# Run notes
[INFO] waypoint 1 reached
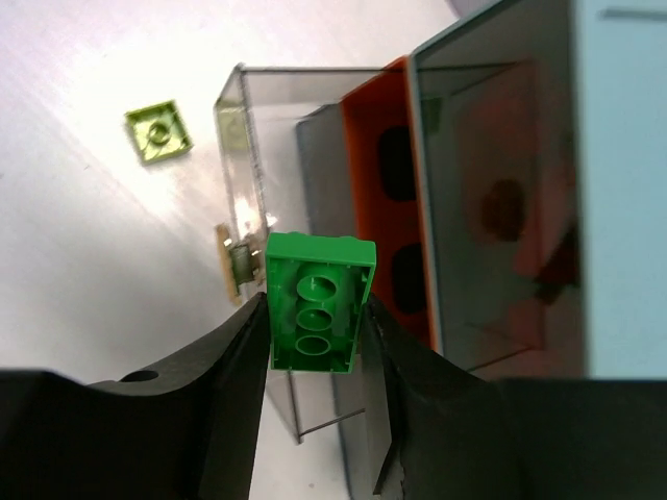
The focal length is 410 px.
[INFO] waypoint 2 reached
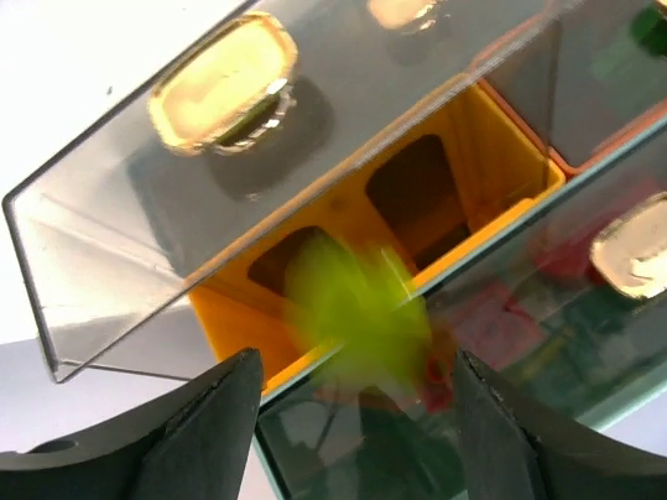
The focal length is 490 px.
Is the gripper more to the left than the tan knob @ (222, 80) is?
No
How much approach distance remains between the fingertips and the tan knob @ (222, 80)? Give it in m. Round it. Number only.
0.03
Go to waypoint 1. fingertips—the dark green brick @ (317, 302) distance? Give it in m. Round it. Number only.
0.02
